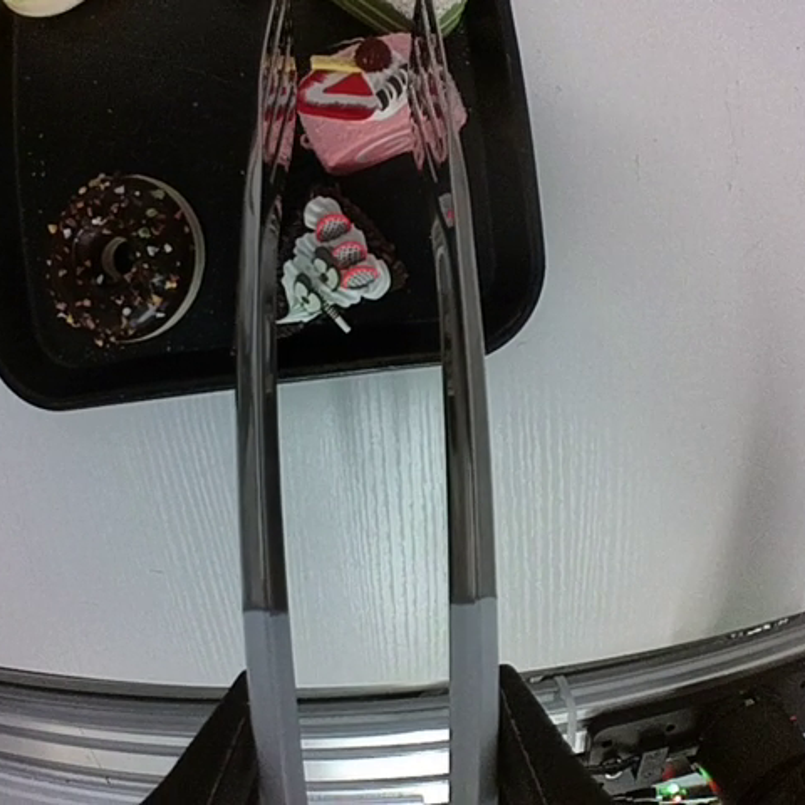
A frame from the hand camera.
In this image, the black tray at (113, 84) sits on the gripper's left.
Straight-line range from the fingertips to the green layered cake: 23 centimeters.
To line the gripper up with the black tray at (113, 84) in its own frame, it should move 12 centimeters left and 12 centimeters up.
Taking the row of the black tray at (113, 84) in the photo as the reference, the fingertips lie below it.
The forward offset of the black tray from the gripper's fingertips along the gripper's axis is 19 centimeters.
